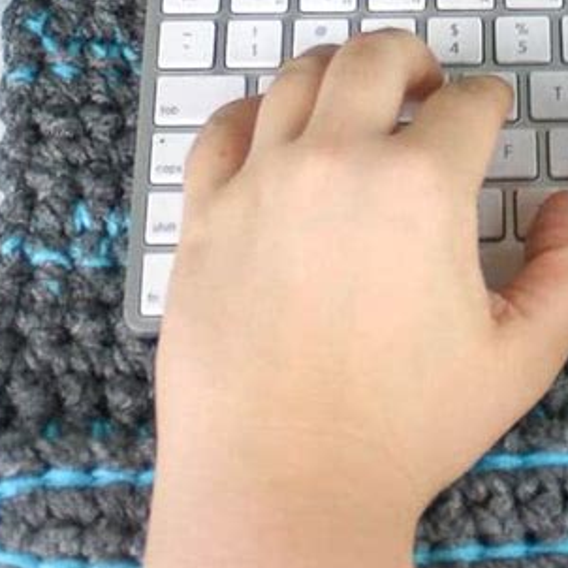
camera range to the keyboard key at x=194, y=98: 0.624 meters.
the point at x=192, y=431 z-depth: 0.550 meters.
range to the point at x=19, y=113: 0.631 meters.
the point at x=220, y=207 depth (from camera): 0.572 meters.
